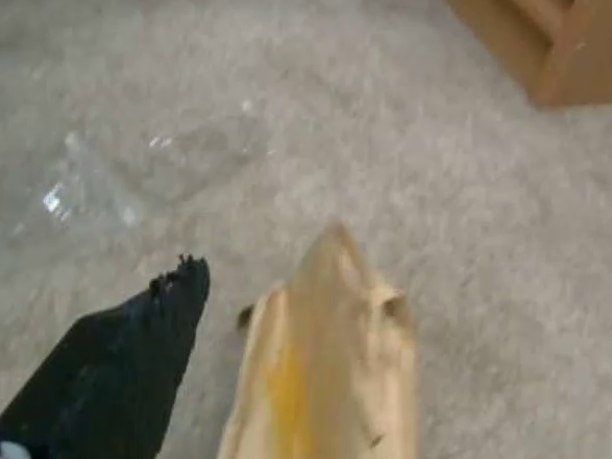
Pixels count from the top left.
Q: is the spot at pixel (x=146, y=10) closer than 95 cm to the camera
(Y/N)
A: Y
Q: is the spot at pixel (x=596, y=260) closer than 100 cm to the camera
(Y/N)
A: Y
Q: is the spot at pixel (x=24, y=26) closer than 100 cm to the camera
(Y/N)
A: Y
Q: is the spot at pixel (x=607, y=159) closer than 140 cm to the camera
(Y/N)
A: Y
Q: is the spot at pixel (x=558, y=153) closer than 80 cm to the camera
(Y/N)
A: Y
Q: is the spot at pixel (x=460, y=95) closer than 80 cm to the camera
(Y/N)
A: Y
